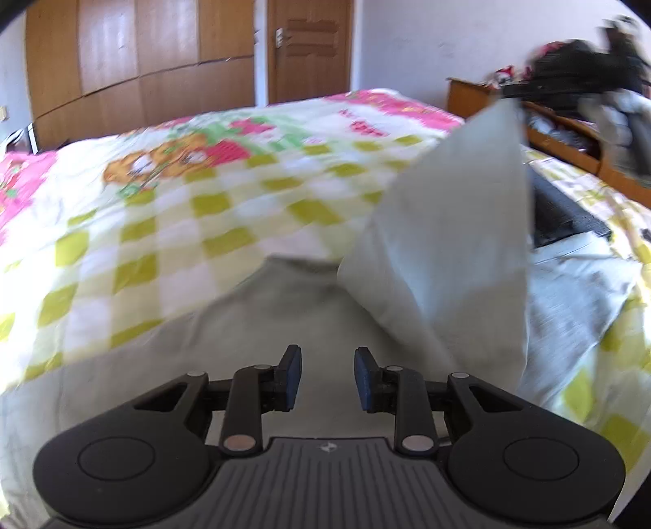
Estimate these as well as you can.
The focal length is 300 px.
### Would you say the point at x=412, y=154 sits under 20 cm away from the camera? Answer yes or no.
No

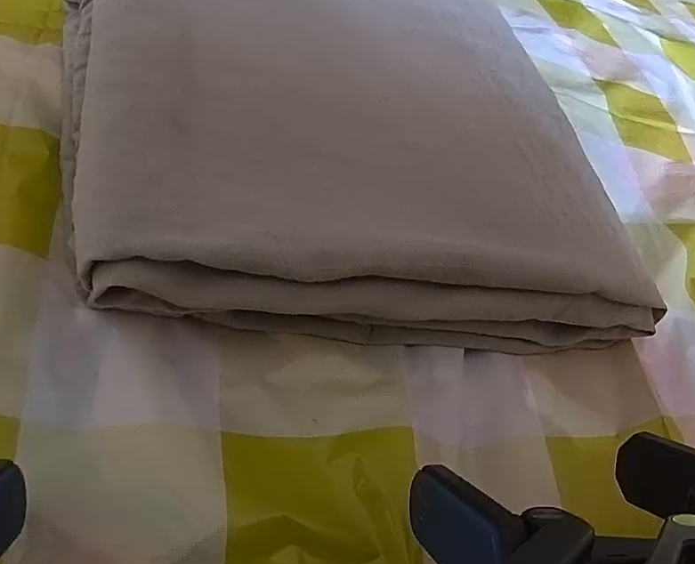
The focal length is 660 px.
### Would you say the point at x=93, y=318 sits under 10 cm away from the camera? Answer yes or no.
No

